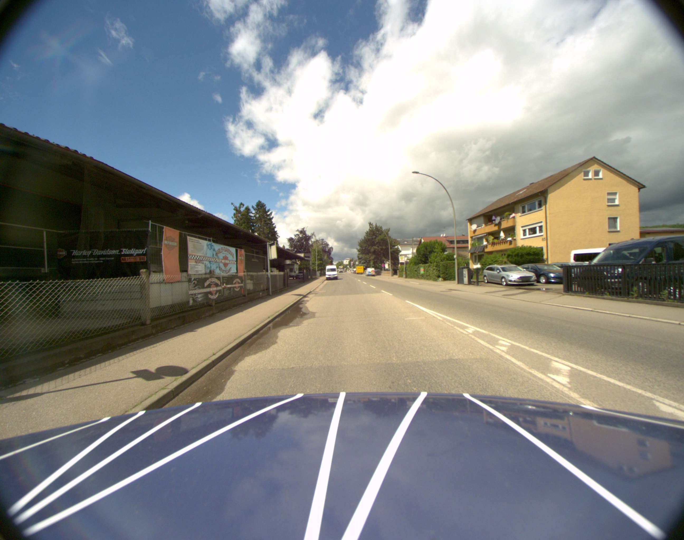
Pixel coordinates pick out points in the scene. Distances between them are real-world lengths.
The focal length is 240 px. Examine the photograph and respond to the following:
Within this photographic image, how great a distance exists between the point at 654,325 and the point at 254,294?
1620 centimetres

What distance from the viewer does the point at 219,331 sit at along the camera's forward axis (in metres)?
6.62

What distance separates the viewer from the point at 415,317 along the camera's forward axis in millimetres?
8107

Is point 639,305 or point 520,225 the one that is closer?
point 639,305

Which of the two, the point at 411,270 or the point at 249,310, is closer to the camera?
the point at 249,310

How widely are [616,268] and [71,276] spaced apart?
59.4ft

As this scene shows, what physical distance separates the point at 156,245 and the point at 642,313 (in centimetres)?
1575

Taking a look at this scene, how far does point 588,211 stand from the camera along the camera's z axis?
82.7 feet

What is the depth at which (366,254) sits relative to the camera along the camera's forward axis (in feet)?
198

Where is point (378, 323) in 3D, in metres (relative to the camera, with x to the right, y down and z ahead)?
(1.10, 1.58, 7.48)

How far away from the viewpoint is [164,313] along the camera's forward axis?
24.8 feet

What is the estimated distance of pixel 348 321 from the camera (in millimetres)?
7940

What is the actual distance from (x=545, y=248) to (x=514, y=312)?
23.3m

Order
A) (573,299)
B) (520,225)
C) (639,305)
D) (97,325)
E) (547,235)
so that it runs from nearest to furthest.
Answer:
(97,325), (639,305), (573,299), (547,235), (520,225)

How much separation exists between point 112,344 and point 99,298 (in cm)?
339

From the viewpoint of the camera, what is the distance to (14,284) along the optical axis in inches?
279

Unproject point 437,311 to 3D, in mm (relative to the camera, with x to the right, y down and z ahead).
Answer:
(3548, 1453, 9050)

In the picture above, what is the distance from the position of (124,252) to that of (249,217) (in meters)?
63.6

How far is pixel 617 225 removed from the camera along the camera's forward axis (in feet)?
83.5

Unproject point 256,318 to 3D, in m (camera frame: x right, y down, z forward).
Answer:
(-3.05, 1.61, 8.42)

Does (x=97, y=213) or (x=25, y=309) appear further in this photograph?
(x=97, y=213)

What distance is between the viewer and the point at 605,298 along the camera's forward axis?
943 centimetres

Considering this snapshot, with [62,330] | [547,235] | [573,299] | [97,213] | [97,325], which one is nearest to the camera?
[62,330]
